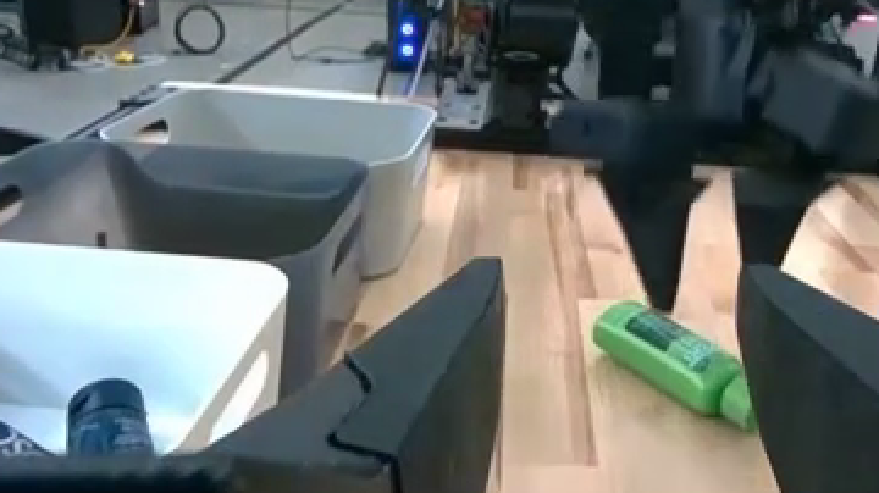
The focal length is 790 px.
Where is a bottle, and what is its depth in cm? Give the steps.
Position in the image: (108, 418)
Edge pixels: (69, 417), (145, 417)
Size in pixels = 145 - 69 = 76 px
Real size ≈ 3.0 cm
Distance from the camera = focal length * real size / size in pixels = 790 * 3.0 / 76 = 31.2 cm
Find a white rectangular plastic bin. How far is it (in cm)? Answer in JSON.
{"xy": [25, 320], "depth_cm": 35.2}
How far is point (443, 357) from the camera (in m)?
0.075
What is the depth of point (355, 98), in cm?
60.6
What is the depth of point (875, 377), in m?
0.072
